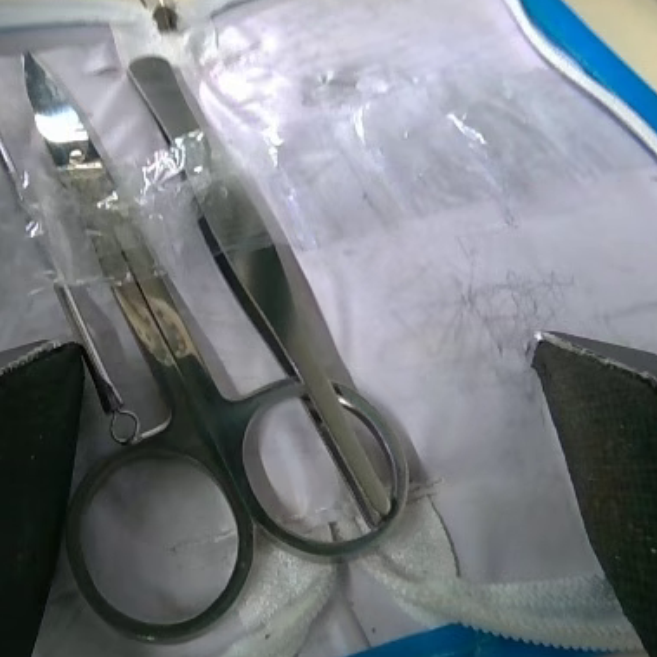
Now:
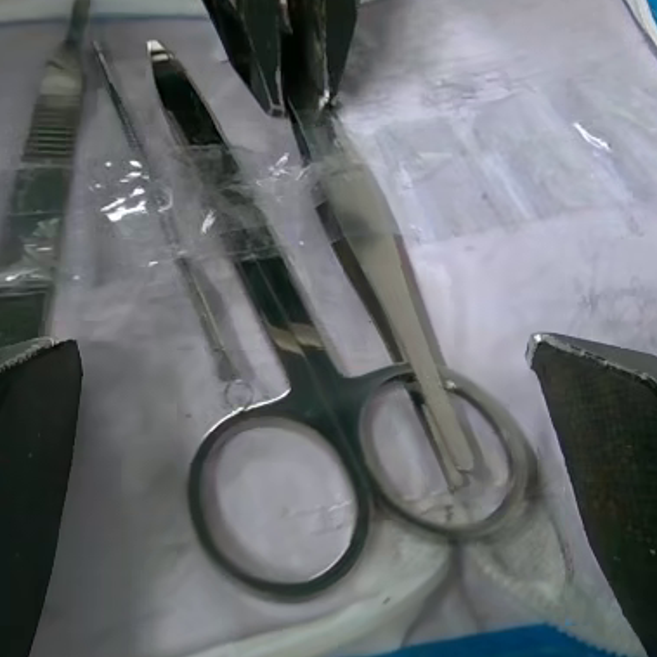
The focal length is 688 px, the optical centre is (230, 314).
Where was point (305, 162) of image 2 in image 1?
[183, 176]
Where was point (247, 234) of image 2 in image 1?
[126, 256]
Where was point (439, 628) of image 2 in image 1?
[325, 651]
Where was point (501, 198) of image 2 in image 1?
[381, 198]
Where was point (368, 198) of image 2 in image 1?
[249, 207]
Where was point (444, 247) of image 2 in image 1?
[326, 252]
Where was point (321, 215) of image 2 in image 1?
[203, 230]
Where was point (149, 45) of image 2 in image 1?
[23, 60]
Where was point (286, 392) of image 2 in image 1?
[170, 420]
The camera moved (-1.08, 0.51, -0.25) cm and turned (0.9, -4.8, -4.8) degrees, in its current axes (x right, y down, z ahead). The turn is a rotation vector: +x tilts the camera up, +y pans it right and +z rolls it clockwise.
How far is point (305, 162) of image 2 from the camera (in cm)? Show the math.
Match in image 1: (183, 176)
Lens distortion: small
With the camera's turn undone = (183, 176) rotated by (-0.9, 4.8, 4.8) degrees = (252, 186)
Shift in x = 252 - 305 = -53 px
Pixels from centre = 252 - 230 = 22 px
Depth = (focal length × move right - pixels from centre × move ahead) / shift = (688 × (-1.08) - 22 × (-0.25)) / (-53) = (-743.04 - (-5.5)) / (-53) = -737.54 / (-53) = 13.9 cm
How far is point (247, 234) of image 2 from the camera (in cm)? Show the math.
Match in image 1: (126, 256)
Lens distortion: small
With the camera's turn undone = (126, 256) rotated by (-0.9, 4.8, 4.8) degrees = (189, 261)
Shift in x = 189 - 247 = -58 px
Pixels from centre = 189 - 230 = -41 px
Depth = (focal length × move right - pixels from centre × move ahead) / shift = (688 × (-1.08) - (-41) × (-0.25)) / (-58) = (-743.04 - 10.25) / (-58) = -753.29 / (-58) = 13.0 cm
